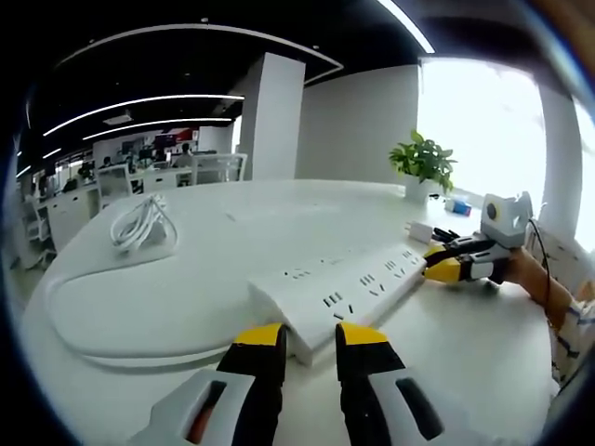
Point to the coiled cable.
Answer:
(144, 223)

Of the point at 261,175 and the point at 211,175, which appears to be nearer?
the point at 211,175

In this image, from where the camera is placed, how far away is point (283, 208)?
483 millimetres

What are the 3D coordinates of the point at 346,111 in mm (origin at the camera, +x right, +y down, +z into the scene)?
(629, -1915, 2622)

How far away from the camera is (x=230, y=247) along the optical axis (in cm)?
26.8

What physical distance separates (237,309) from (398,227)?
0.396 meters

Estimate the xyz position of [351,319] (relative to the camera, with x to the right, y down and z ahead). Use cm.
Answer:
(3.1, 5.8, 12.3)

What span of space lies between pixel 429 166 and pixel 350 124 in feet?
7.601

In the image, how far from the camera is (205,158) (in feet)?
4.097

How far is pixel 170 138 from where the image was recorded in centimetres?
379.1

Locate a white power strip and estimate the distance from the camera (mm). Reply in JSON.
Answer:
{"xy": [350, 290], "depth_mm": 146}

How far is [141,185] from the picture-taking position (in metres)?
1.540

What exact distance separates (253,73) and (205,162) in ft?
7.008

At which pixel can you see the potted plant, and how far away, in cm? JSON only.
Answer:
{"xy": [427, 166], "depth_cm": 75.5}

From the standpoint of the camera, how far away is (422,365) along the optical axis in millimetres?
109

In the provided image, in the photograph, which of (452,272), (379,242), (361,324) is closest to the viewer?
(361,324)

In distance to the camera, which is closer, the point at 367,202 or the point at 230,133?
the point at 367,202

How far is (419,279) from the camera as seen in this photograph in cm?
22.8

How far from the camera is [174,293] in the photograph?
162 millimetres

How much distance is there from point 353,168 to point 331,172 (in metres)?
0.455
